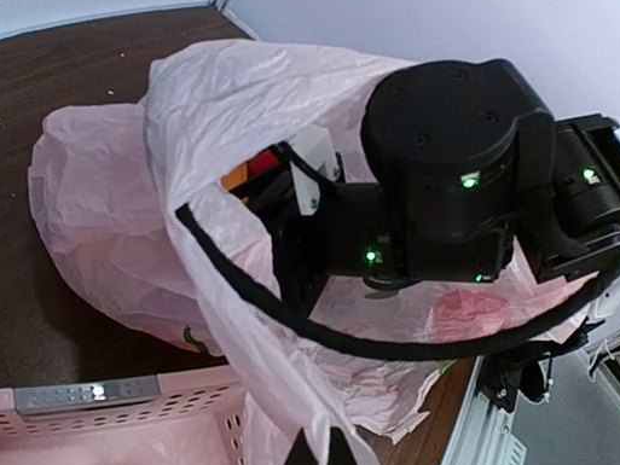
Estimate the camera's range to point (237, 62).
About 140 millimetres.
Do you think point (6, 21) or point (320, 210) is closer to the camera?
Point (320, 210).
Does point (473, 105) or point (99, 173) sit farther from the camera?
Point (99, 173).
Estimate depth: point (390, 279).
About 207 millimetres.
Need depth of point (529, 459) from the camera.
About 412 millimetres.
